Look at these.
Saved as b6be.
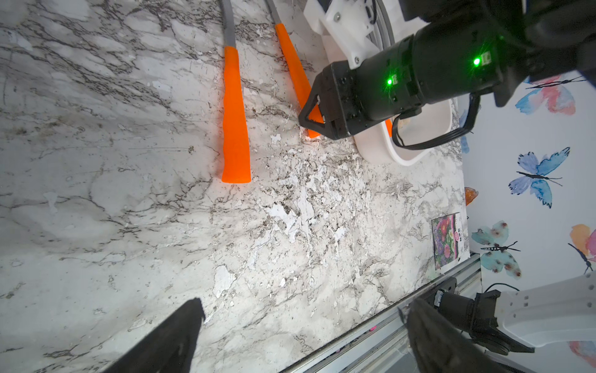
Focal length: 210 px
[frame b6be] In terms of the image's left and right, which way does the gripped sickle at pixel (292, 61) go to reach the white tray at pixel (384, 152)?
Right.
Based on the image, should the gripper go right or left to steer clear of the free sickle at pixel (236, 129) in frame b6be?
Right.
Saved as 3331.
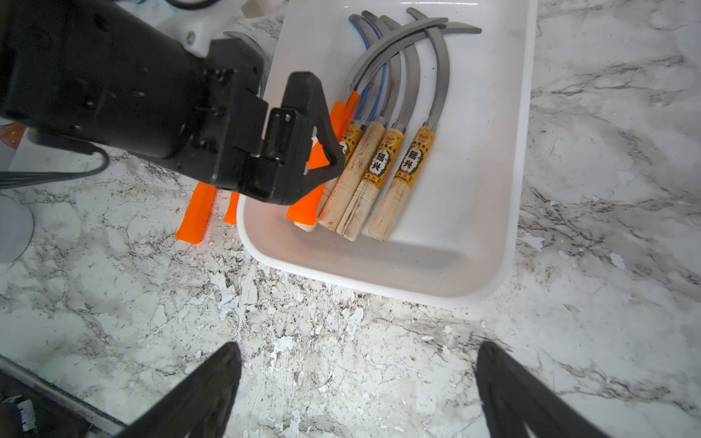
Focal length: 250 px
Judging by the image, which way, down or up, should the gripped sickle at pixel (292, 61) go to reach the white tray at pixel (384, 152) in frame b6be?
Down.
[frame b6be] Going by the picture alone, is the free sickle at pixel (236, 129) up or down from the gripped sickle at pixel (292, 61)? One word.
Down.
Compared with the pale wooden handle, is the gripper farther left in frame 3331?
No.
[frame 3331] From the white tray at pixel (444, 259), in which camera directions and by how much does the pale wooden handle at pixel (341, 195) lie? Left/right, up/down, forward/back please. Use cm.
10.8 centimetres left, 6.4 centimetres up, 1.1 centimetres forward.
